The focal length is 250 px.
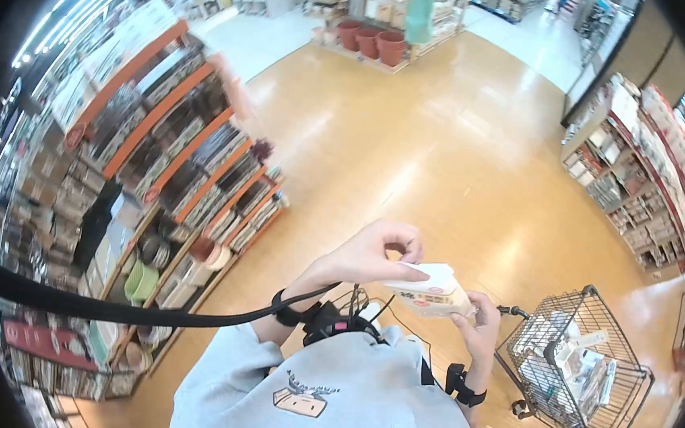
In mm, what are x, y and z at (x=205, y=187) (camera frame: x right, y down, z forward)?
(-633, -128, 1019)

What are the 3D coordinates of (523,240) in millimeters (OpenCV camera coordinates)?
(1241, 163, 1370)

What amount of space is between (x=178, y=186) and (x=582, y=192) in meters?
2.97

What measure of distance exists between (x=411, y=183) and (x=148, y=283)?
6.129ft

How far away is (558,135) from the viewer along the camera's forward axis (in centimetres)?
180.3

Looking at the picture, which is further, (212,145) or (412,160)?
(412,160)

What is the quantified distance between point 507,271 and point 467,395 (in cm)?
135.0

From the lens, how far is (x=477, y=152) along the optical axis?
1670 mm

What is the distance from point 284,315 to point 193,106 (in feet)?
2.70

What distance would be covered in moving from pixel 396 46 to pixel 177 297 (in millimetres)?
2900

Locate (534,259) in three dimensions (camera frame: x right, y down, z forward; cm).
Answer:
(133.0, 29.9, 132.4)

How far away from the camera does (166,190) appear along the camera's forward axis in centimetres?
86.6

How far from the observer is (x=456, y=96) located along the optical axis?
1977mm

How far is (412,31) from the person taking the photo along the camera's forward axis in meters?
1.65

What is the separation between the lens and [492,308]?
31.6cm

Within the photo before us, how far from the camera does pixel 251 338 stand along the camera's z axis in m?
0.33

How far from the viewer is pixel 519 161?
163.5cm

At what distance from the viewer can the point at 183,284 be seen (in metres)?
1.35

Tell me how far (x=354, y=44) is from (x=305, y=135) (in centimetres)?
129.8
